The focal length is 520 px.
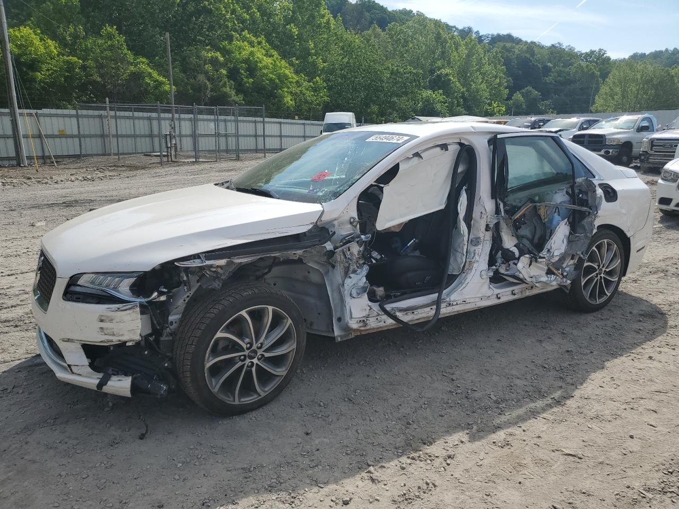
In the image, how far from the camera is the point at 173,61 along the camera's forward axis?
41531mm

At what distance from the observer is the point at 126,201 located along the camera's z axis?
4.23 m

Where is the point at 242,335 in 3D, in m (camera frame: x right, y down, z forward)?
(-0.61, 0.51, 3.26)

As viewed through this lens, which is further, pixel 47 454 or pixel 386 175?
pixel 386 175

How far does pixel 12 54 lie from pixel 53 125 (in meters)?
6.13

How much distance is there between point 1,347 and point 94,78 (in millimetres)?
31509

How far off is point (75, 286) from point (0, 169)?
19.0m

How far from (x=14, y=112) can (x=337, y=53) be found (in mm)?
42294

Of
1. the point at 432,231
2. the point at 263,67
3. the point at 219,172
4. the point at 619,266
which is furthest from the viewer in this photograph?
the point at 263,67

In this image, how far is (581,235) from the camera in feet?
15.2

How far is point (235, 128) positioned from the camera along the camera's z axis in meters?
27.4

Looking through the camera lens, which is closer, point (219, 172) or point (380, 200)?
point (380, 200)

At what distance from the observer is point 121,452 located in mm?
2924

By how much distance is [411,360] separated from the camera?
4086 millimetres

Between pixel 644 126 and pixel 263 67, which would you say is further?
pixel 263 67

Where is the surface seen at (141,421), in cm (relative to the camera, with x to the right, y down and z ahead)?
(-123, 104, 321)

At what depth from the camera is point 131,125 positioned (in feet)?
82.9

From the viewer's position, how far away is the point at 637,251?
5254mm

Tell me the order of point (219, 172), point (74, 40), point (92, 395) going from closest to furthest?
1. point (92, 395)
2. point (219, 172)
3. point (74, 40)

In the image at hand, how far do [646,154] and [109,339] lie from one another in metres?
17.8

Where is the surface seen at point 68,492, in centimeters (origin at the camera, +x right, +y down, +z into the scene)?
(-136, 119, 259)

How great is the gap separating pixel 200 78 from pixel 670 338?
37.8 m

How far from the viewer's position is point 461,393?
3621 millimetres
